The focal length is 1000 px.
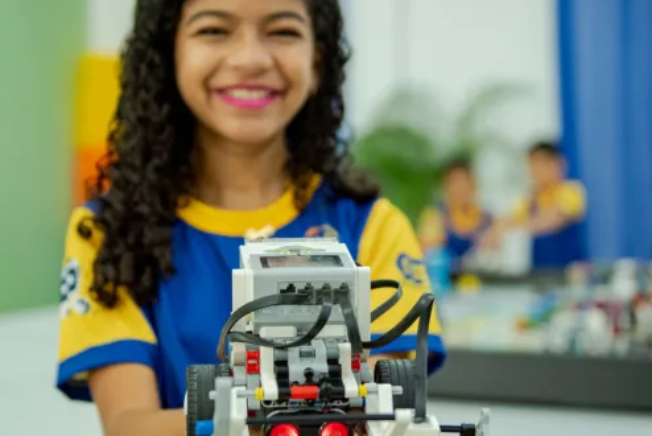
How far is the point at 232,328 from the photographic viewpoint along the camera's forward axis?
0.75m

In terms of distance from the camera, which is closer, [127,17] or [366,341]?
[366,341]

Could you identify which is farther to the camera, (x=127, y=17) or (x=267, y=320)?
(x=127, y=17)

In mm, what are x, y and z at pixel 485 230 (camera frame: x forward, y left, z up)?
(5800, -926, -73)

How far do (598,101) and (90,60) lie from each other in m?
3.56

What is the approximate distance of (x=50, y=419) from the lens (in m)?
2.87

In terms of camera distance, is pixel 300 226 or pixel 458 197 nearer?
pixel 300 226

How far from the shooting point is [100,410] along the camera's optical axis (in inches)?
44.4

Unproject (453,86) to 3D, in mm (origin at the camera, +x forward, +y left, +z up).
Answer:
(7717, -985, 1015)

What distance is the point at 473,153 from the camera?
735cm

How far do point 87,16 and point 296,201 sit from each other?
17.7 feet

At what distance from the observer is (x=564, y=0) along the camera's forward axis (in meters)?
7.22

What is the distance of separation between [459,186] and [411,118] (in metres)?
1.74

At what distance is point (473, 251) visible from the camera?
18.8ft

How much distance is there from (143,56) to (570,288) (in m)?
3.61

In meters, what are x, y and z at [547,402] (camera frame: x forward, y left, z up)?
(3.01, -0.67, -0.56)

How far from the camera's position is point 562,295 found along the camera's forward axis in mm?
4192

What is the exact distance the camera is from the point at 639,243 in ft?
23.4

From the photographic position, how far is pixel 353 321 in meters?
0.72

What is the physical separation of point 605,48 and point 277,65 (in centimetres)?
645

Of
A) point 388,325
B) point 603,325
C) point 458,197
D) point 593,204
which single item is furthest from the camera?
point 593,204

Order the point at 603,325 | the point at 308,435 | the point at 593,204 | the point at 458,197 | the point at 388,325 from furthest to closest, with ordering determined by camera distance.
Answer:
1. the point at 593,204
2. the point at 458,197
3. the point at 603,325
4. the point at 388,325
5. the point at 308,435

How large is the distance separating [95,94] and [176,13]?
506 centimetres
